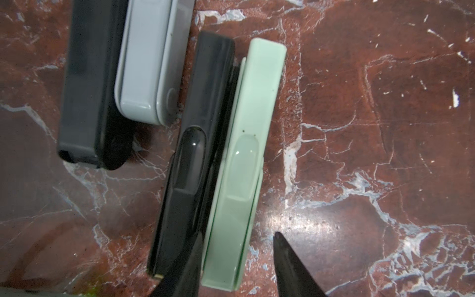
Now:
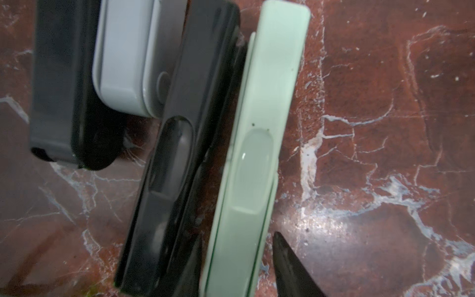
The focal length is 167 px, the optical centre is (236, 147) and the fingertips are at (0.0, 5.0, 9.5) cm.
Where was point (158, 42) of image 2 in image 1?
[169, 66]
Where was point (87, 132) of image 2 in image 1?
[107, 137]
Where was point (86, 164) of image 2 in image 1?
[105, 165]
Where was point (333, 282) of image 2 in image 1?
[312, 262]
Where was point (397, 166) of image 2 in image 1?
[360, 164]
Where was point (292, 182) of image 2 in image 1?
[277, 178]
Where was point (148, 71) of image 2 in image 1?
[161, 88]
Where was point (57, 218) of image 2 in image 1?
[69, 214]
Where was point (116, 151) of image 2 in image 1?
[127, 154]
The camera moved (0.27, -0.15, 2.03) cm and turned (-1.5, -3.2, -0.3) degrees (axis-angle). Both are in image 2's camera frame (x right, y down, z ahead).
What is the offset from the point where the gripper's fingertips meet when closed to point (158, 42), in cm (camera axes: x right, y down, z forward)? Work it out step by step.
Match in image 1: (169, 66)
Lens distortion: small
Corrected for the turn = (169, 66) rotated by (1.5, 3.2, 0.3) degrees = (179, 62)
Disparity in x = 179 - 158 = 21 px
Pixels from centre = 179 - 236 = -57 px
Depth = (focal length · move right - pixels from centre · move ahead) / disparity = (167 · 0.27 - (-57) · 2.03) / 21 = (45.09 - (-115.71)) / 21 = 160.8 / 21 = 7.7 cm
Right of the camera ≈ -3.6 cm
Down from the camera ≈ -4.5 cm
From the fingertips = (right, down, depth) - fingertips = (-3.6, -4.5, 7.7) - (0.0, 5.0, 9.5) = (-3.6, -9.5, -1.8) cm
If I closed now, would that point be between the fingertips? no
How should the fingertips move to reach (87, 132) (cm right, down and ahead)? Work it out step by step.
Match in image 1: (107, 137)
Lens distortion: small
Corrected for the turn = (107, 137) rotated by (1.5, 3.2, 0.3) degrees = (121, 132)
Disparity in x = 121 - 87 = 34 px
Pixels from centre = 121 - 236 = -115 px
Depth = (focal length · move right - pixels from centre · move ahead) / disparity = (167 · 0.27 - (-115) · 2.03) / 34 = (45.09 - (-233.45)) / 34 = 278.54 / 34 = 8.2 cm
Right of the camera = (x - centre x) · depth / focal length = (87 - 236) · 8.2 / 167 = -7.3 cm
Down from the camera = (y - centre y) · depth / focal length = (132 - 147) · 8.2 / 167 = -0.7 cm
From the fingertips = (right, down, depth) - fingertips = (-7.3, -0.7, 8.2) - (0.0, 5.0, 9.5) = (-7.3, -5.7, -1.3) cm
If I closed now, would that point be between the fingertips? no
